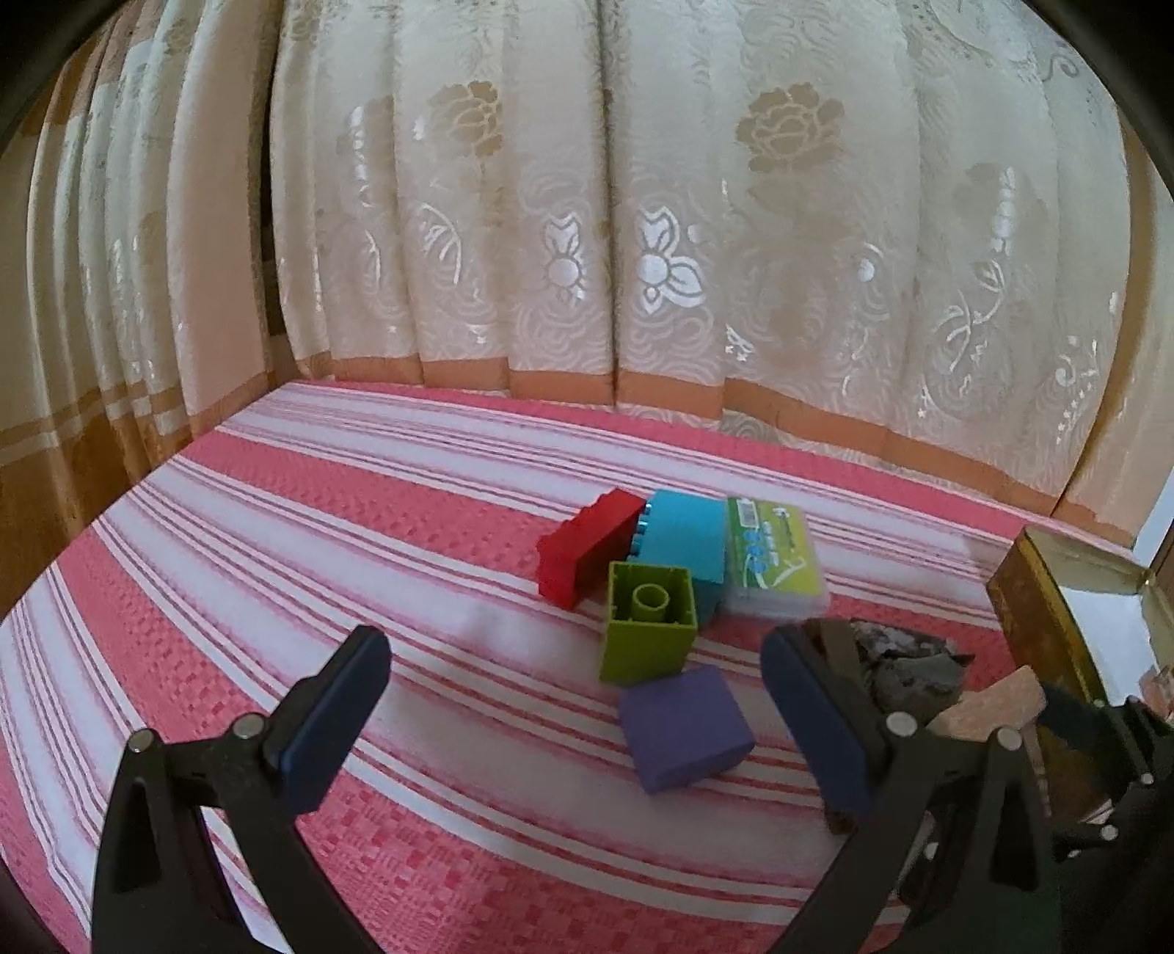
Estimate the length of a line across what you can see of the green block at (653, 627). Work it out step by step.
Physical size ~ 3.2 cm
Edges: (606, 622), (697, 632)
Size in the image = sqrt((697 - 606)**2 + (632 - 622)**2) = 92 px
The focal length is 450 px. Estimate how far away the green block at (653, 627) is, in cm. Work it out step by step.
Distance = focal length * physical size / size in the image = 450 * 3.2 / 92 = 15.7 cm
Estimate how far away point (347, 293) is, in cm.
37.1
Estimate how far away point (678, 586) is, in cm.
16.9
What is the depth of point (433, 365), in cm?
40.7
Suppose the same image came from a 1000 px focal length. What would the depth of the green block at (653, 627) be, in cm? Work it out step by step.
Distance = focal length * physical size / size in the image = 1000 * 3.2 / 92 = 34.8 cm
